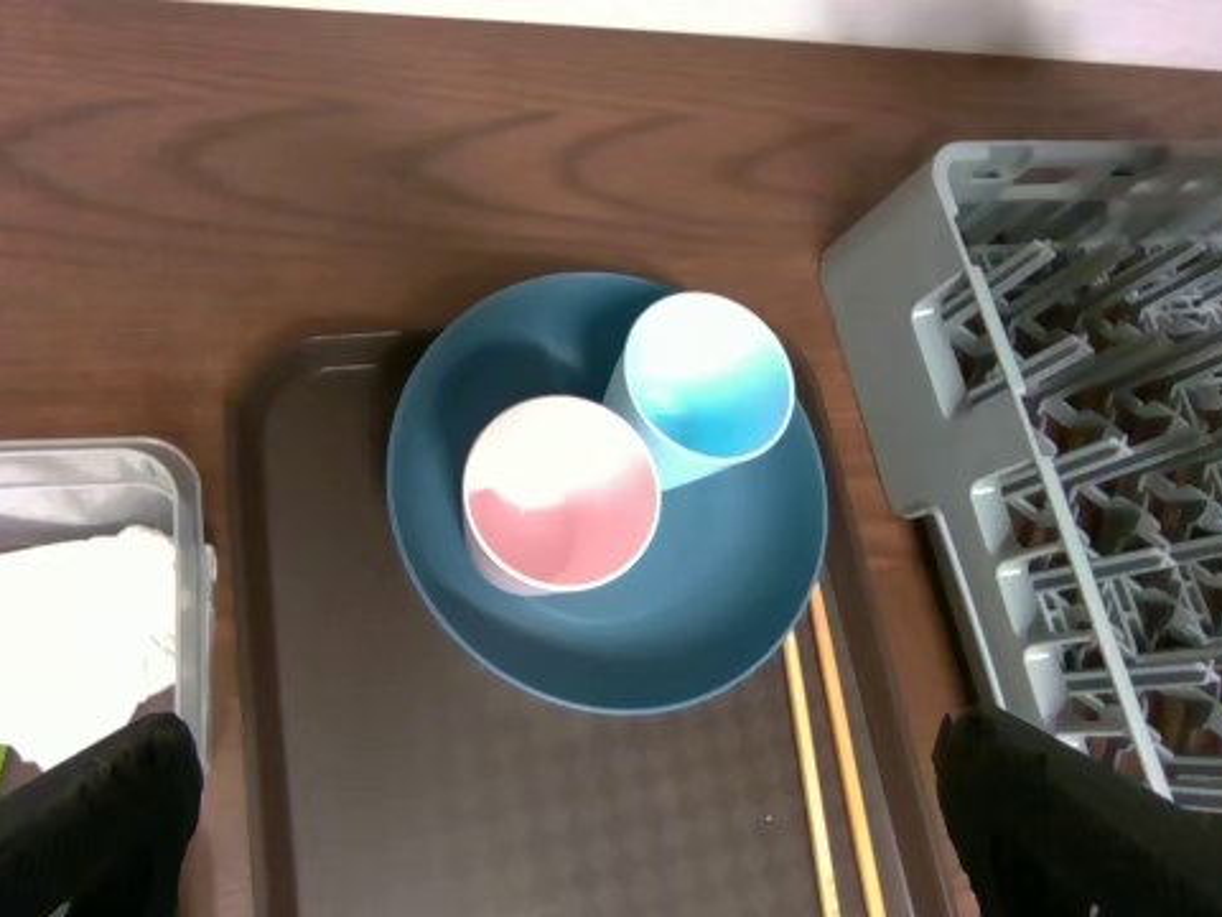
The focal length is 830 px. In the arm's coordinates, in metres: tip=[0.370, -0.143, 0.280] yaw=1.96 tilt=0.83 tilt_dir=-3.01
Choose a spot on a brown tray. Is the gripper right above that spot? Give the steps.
Brown tray: pixel (459, 801)
Going straight down, the gripper lands at: (391, 753)
Gap right in the image ≈ 0.030 m
Gap up in the image ≈ -0.020 m
Image right, in the arm's axes = (cos(yaw), sin(yaw)) = (cos(1.96), sin(1.96)) = (-0.379, 0.925)
Image up, in the arm's axes = (-sin(yaw), cos(yaw)) = (-0.925, -0.379)
Move = gap right × image right + gap up × image up = 0.030 × (-0.379, 0.925) + (-0.020) × (-0.925, -0.379) = (0.007, 0.035) m
Target = tip + move = (0.370, -0.143) + (0.007, 0.035) = (0.377, -0.108) m
Distance to move = √(0.007² + 0.035²) = 0.036 m
Lined up (within 0.02 m)? 0.036 ≥ 0.02, so no
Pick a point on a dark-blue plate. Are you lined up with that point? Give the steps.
Dark-blue plate: pixel (630, 648)
Going straight down, the gripper lands at: (391, 753)
Gap right in the image ≈ 0.104 m
Gap up in the image ≈ 0.047 m
Image right, in the arm's axes = (cos(yaw), sin(yaw)) = (cos(1.96), sin(1.96)) = (-0.379, 0.925)
Image up, in the arm's axes = (-sin(yaw), cos(yaw)) = (-0.925, -0.379)
Move = gap right × image right + gap up × image up = 0.104 × (-0.379, 0.925) + 0.047 × (-0.925, -0.379) = (-0.083, 0.078) m
Target = tip + move = (0.370, -0.143) + (-0.083, 0.078) = (0.287, -0.065) m
Distance to move = √((-0.083)² + 0.078²) = 0.114 m
Lined up (within 0.02 m)? 0.114 ≥ 0.02, so no
